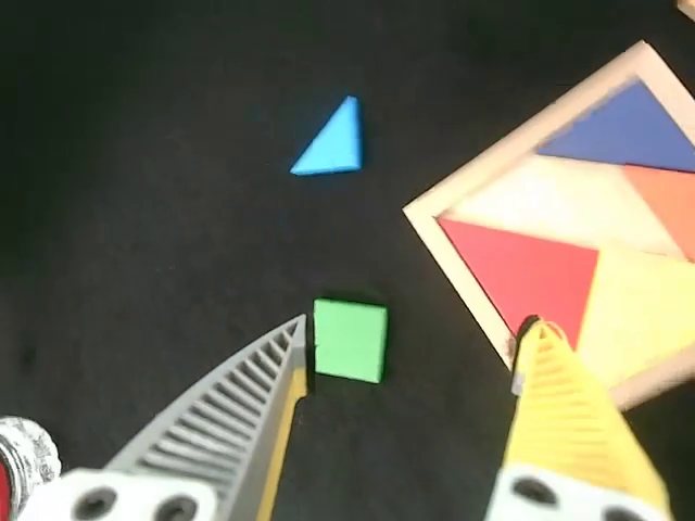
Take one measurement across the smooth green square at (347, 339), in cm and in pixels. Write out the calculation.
Actual size: about 3.7 cm
Endpoints: (347, 378), (349, 301)
Apparent size = sqrt((349 - 347)^2 + (378 - 301)^2) = 77 px
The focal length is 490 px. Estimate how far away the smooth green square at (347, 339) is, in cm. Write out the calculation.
Depth = focal length * actual size / apparent size = 490 * 3.7 / 77 = 23.5 cm
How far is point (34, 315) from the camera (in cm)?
30.2
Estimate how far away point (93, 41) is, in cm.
28.7
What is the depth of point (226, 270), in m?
0.265
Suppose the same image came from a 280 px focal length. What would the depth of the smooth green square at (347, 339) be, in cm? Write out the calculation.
Depth = focal length * actual size / apparent size = 280 * 3.7 / 77 = 13.5 cm
